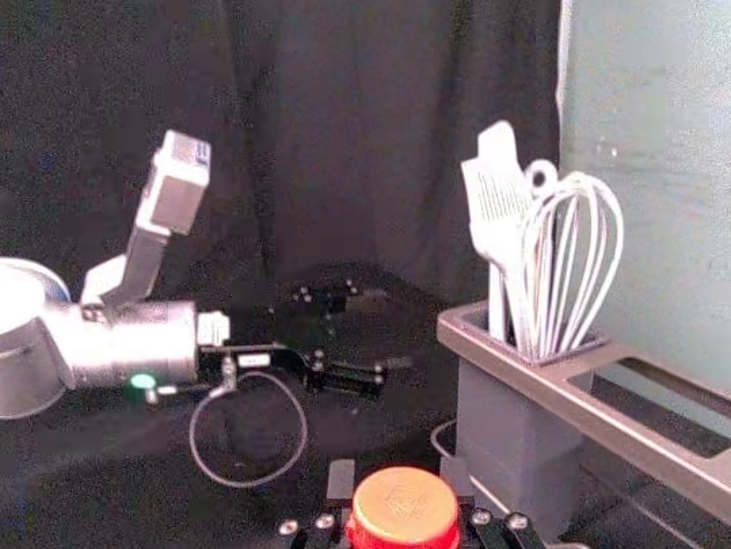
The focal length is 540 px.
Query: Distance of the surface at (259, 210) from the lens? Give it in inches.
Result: It's roughly 31.7 in from the lens.
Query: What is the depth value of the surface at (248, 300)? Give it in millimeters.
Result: It's roughly 782 mm from the lens.
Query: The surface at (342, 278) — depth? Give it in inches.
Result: I'd say 33.3 in.
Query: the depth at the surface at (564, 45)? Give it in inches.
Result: I'd say 32.4 in.
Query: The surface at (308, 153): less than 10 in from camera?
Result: No
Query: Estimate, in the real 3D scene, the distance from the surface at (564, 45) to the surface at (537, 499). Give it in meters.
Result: It comes to 0.752 m.
